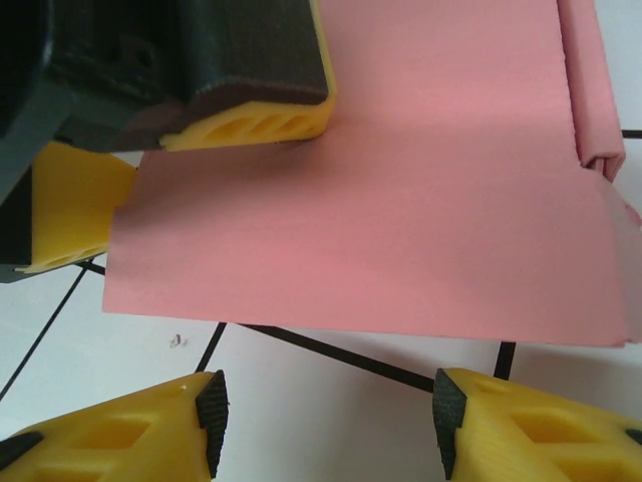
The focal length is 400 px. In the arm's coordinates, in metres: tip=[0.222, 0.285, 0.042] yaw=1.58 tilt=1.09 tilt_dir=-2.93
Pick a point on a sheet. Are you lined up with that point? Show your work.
Sheet: at (401, 201)
Where the gripper would land, going straight down: (371, 417)
Gap right in the image ≈ 0.025 m
Gap up in the image ≈ 0.044 m
Image right, in the arm's axes = (cos(yaw), sin(yaw)) = (cos(1.58), sin(1.58)) = (-0.009, 1.000)
Image up, in the arm's axes = (-sin(yaw), cos(yaw)) = (-1.000, -0.009)
Move = gap right · image right + gap up · image up = 0.025 · (-0.009, 1.000) + 0.044 · (-1.000, -0.009) = (-0.044, 0.025) m
Target = tip + move = (0.222, 0.285) + (-0.044, 0.025) = (0.178, 0.310) m
Distance to move = √((-0.044)² + 0.025²) = 0.051 m
Lined up (within 0.02 m)? 0.051 ≥ 0.02, so no
